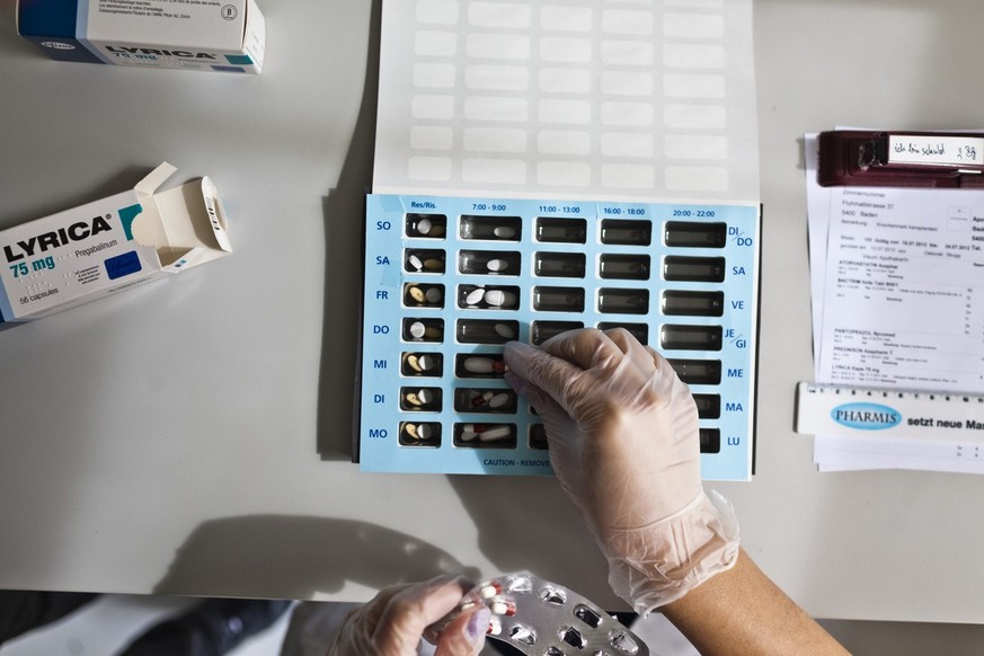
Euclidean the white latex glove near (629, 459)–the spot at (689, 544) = 0.06 metres.
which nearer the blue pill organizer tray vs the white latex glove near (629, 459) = The white latex glove.
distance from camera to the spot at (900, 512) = 0.44 metres.
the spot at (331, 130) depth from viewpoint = 0.44 metres.
